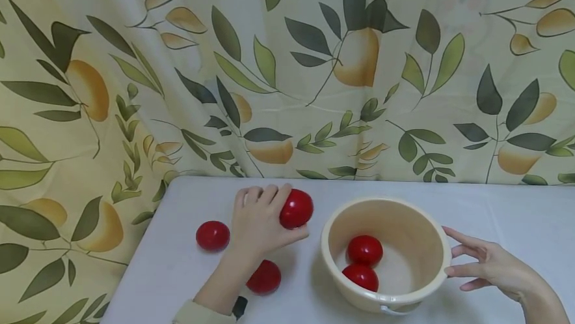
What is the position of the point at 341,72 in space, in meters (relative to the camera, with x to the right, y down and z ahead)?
(0.092, -0.169, 0.529)

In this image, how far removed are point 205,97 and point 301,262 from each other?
405 millimetres

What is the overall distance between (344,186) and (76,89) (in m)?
0.544

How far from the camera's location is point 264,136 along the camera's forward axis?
2.179ft

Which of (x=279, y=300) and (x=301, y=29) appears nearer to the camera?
(x=301, y=29)

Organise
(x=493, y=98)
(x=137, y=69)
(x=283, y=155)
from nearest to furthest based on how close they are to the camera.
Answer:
(x=493, y=98), (x=137, y=69), (x=283, y=155)

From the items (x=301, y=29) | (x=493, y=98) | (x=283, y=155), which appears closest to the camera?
(x=301, y=29)

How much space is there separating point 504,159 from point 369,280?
0.413 metres

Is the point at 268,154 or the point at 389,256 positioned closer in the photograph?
the point at 389,256

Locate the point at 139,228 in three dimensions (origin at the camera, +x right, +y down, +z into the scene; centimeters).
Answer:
(-32.5, 16.5, 71.2)

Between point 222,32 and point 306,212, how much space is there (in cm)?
32.7

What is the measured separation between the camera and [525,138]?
1.921ft

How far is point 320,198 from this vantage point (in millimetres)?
693

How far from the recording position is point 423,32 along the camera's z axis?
45.4 centimetres

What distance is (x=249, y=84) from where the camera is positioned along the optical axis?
0.556 metres

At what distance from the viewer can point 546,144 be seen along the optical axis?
0.579 metres

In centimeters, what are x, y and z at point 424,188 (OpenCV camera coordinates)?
(32.3, 7.0, 71.1)

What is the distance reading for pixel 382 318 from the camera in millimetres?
525

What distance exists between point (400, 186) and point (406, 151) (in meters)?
0.112

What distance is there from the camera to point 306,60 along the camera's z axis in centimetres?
51.1

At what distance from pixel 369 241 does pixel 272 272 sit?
0.637ft

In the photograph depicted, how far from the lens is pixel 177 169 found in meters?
0.812

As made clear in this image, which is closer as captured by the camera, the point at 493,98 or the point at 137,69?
the point at 493,98
